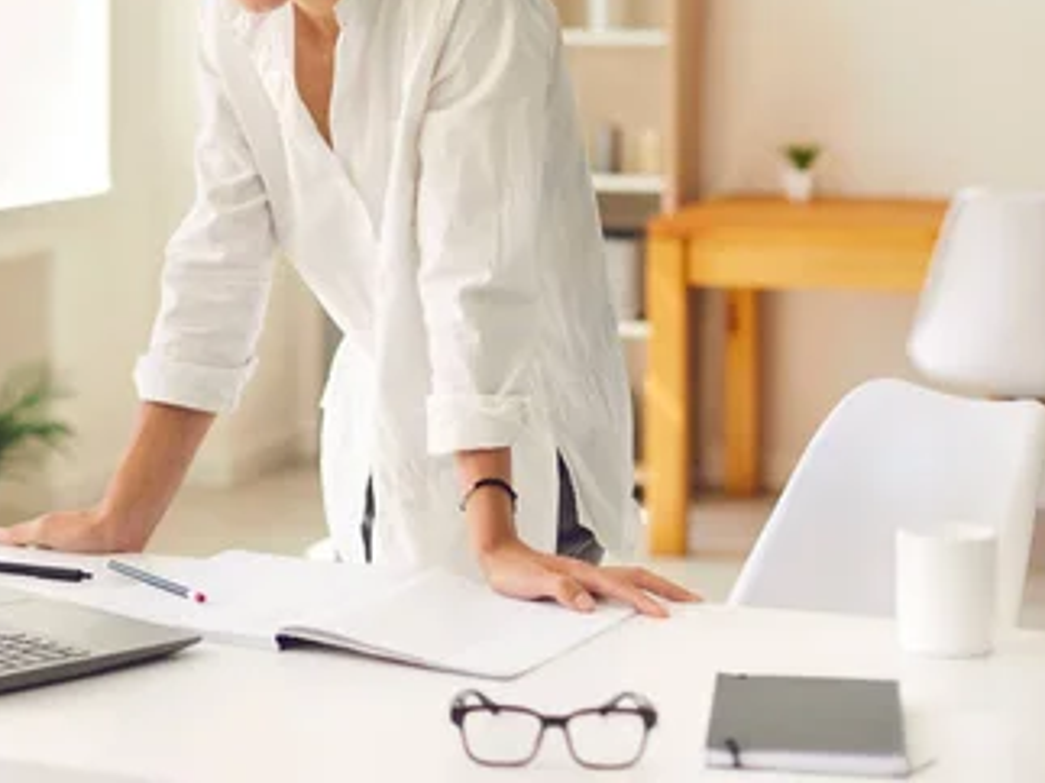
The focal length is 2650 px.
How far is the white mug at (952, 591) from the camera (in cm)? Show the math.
Endpoints: (946, 525), (946, 658)
Real span ~ 9.8 cm
Apparent span = 658 - 525 = 133 px
Depth = focal length * real span / apparent span = 2650 * 9.8 / 133 = 195.3 cm
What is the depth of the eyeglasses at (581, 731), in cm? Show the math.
Endpoints: (450, 721), (657, 725)
Real span ~ 13.6 cm
Apparent span = sqrt((657 - 450)**2 + (725 - 721)**2) = 207 px
Depth = focal length * real span / apparent span = 2650 * 13.6 / 207 = 174.1 cm
